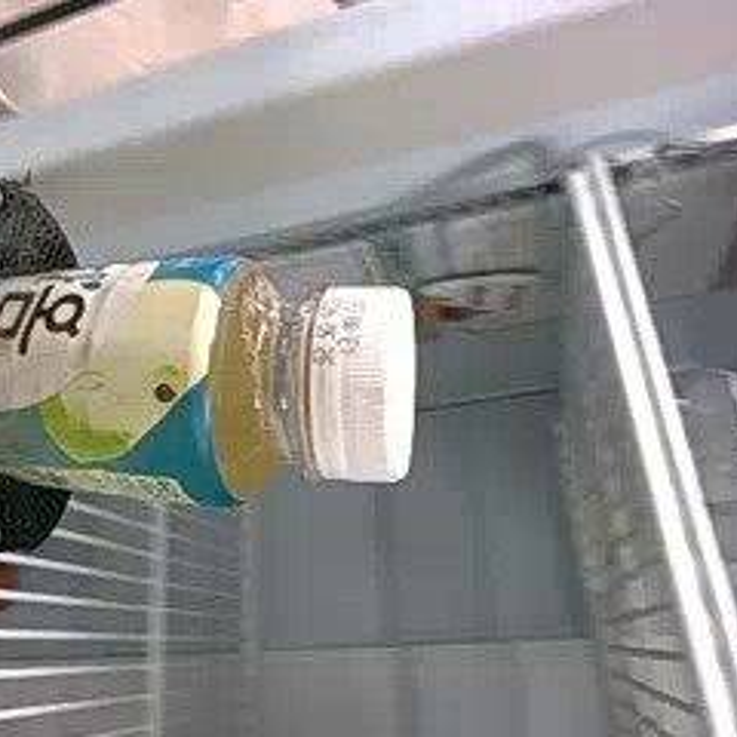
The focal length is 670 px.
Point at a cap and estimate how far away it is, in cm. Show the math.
Location: (363, 385)
Edges: (359, 287), (359, 480)
Apparent span = 480 - 287 = 193 px
Real span ≈ 3.9 cm
Distance = focal length × real span / apparent span = 670 × 3.9 / 193 = 13.5 cm
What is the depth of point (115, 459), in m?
0.134
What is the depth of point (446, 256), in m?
0.360
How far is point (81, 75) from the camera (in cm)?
146.3
